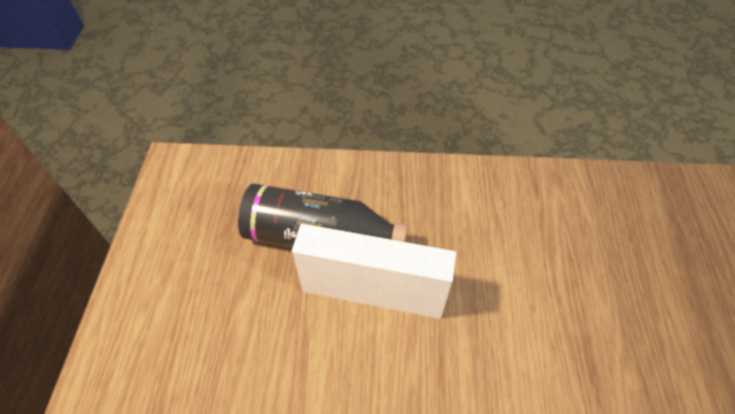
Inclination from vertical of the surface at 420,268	89 deg
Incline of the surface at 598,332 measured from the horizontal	0 deg
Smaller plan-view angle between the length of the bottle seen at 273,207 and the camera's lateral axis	12 deg
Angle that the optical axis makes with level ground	56 deg
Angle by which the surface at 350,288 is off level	90 deg
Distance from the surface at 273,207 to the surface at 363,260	12.8 cm
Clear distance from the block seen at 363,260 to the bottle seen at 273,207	0.7 cm
